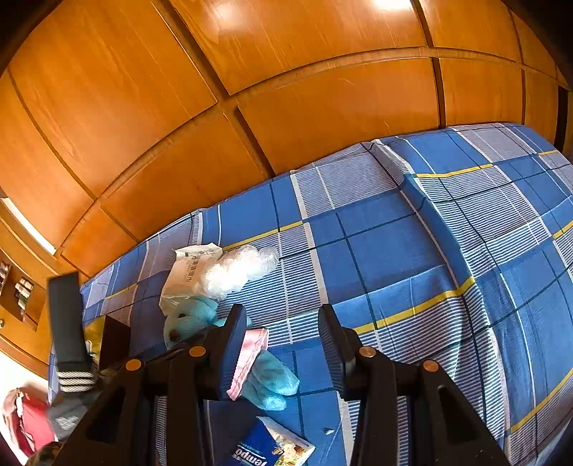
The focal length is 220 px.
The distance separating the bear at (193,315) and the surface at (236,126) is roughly 299 millimetres.
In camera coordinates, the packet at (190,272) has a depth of 279 millimetres.
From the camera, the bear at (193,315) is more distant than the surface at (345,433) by 67 millimetres.
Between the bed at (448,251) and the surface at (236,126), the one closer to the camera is the bed at (448,251).
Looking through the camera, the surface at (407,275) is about 189 millimetres away.
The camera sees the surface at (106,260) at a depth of 531 millimetres.
